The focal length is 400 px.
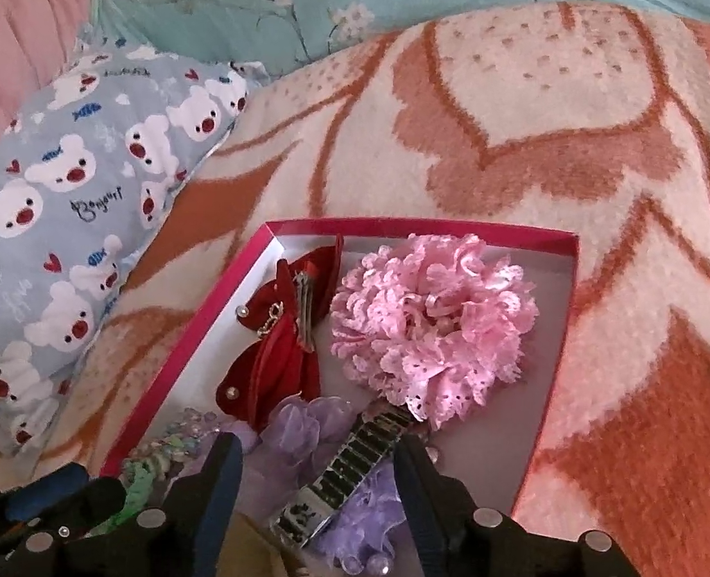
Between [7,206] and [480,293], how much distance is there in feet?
1.345

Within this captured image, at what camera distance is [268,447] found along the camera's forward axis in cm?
16.9

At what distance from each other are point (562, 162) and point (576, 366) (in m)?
0.144

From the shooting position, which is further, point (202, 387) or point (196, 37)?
point (196, 37)

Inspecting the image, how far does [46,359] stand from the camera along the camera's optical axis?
0.290m

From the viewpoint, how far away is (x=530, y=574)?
5.6 centimetres

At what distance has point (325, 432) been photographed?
0.505ft

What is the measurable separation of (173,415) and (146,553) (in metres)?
0.186

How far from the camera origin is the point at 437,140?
0.936 feet

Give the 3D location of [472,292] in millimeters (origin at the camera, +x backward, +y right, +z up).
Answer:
(-158, 48, -1)

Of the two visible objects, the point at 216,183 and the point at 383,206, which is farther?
the point at 216,183

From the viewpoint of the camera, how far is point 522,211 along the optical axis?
8.78 inches

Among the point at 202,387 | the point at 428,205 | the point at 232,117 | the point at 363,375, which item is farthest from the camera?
the point at 232,117

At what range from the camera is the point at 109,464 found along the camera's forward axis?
7.57 inches

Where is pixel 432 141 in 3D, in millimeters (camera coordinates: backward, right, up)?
(-287, 61, 114)

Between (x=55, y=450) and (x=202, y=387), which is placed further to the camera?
(x=55, y=450)

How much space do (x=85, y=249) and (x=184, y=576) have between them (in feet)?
1.179

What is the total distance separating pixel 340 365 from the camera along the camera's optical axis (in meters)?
0.194

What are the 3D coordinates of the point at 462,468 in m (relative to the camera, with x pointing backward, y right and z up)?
(-0.142, 0.045, -0.070)

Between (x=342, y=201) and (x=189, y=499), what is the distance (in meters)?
0.254

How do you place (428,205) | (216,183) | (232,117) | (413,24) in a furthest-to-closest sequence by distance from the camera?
(232,117) → (216,183) → (413,24) → (428,205)

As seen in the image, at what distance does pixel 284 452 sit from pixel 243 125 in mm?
416

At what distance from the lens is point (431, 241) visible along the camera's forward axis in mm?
187
